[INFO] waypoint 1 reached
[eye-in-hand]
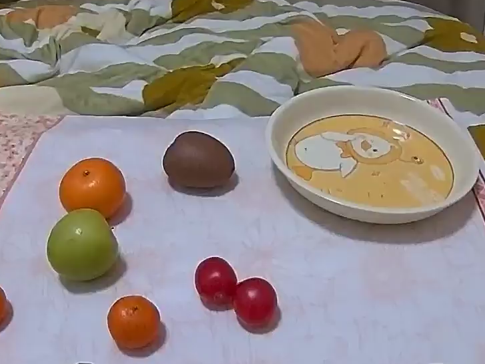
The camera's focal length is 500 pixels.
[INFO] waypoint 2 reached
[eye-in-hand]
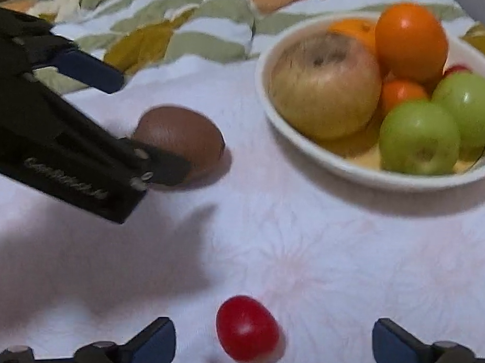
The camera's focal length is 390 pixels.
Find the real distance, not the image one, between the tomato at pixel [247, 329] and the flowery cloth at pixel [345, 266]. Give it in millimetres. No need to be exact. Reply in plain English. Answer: distance from the tomato at pixel [247, 329] to the flowery cloth at pixel [345, 266] is roughly 73mm
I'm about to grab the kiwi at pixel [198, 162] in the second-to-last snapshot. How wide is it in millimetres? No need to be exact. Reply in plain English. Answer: Side to side, the width of the kiwi at pixel [198, 162] in the second-to-last snapshot is about 65mm.
